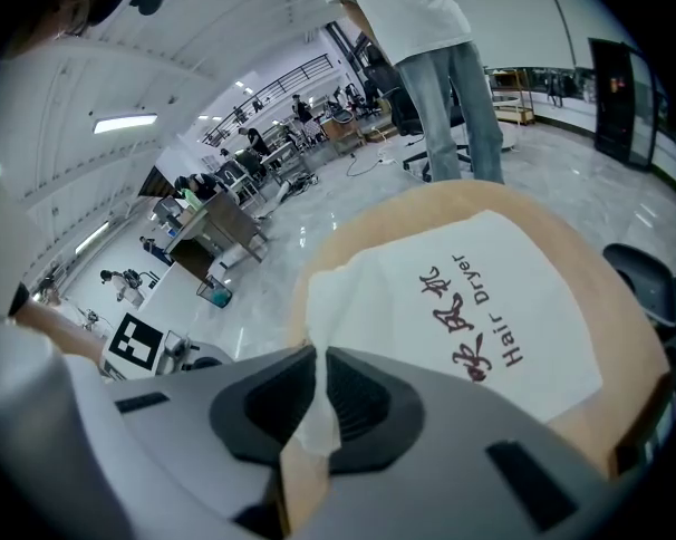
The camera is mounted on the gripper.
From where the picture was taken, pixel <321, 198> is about 6 ft away.
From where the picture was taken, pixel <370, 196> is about 4 ft away.
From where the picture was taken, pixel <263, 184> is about 11 ft away.
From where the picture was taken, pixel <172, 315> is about 4 ft away.
